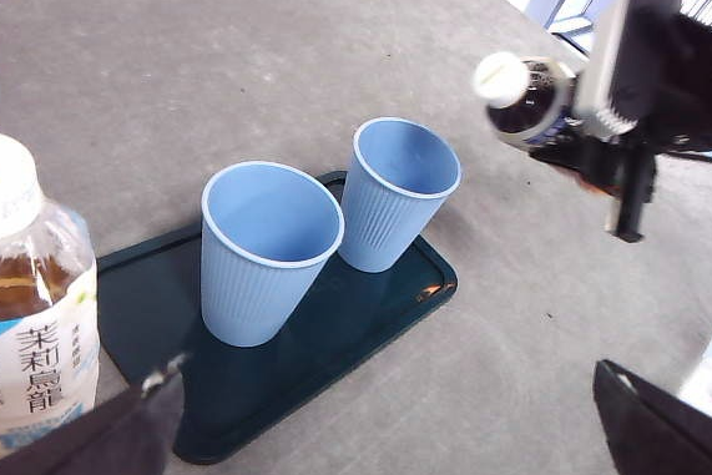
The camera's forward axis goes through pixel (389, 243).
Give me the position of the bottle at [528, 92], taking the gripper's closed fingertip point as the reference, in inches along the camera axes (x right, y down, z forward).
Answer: 3.3, -4.9, 9.0
